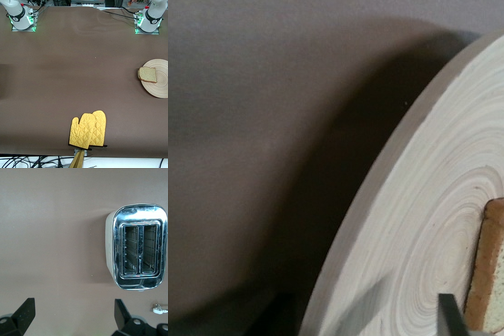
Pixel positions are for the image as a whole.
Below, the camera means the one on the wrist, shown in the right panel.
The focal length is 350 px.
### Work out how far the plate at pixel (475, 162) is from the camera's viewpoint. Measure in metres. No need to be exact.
Around 0.20 m.

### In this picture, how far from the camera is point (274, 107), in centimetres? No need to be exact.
Maybe 12 cm.

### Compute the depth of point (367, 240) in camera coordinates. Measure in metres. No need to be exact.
Close to 0.12 m.

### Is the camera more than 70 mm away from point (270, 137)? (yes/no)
yes

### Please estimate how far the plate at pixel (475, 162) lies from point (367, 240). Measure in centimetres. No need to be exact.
Around 11 cm.

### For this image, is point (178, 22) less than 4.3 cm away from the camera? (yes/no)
no

